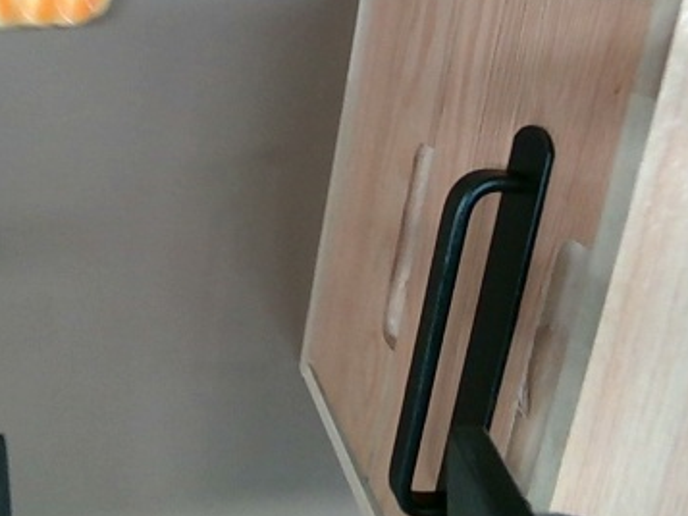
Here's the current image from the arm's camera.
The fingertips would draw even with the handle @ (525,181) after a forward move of 15 cm.
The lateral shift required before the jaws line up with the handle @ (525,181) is 11 cm to the right.
